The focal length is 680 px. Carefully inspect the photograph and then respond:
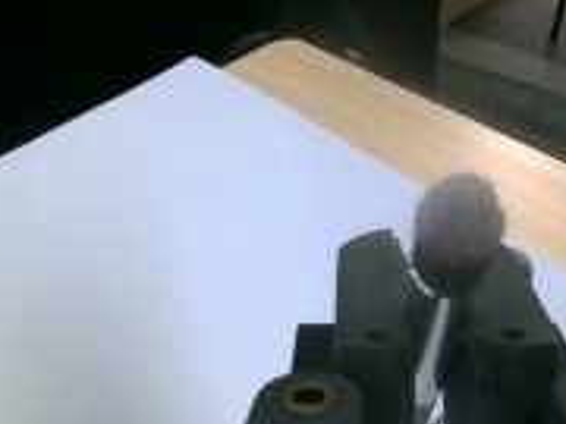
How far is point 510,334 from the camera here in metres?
0.076

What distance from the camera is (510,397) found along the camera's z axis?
0.243 feet

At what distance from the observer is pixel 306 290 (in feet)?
1.297

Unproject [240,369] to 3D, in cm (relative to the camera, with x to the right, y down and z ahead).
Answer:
(-2.2, 8.4, 36.3)

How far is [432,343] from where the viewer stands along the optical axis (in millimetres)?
86

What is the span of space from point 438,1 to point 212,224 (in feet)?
3.682

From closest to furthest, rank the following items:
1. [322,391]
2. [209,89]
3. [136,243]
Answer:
1. [322,391]
2. [136,243]
3. [209,89]

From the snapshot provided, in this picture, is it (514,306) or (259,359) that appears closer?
(514,306)

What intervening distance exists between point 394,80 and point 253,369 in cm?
121.2

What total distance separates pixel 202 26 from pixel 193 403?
94.0 centimetres

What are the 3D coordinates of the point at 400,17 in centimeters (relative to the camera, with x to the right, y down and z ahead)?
(24.3, -39.6, 139.2)

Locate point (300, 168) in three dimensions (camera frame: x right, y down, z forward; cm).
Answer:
(1.4, -3.0, 48.2)

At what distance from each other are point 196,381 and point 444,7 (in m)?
1.753

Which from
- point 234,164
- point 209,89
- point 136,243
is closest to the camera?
point 136,243

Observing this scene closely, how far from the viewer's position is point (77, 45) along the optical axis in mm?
1091

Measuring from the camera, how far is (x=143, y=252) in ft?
1.469

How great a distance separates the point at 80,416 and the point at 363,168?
237 millimetres

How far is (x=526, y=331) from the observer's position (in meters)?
0.075

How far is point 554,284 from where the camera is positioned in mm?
366

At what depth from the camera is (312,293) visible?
39.3cm

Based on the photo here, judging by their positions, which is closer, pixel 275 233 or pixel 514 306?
pixel 514 306

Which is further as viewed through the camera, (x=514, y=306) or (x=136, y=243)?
(x=136, y=243)

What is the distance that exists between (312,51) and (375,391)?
23.75 inches
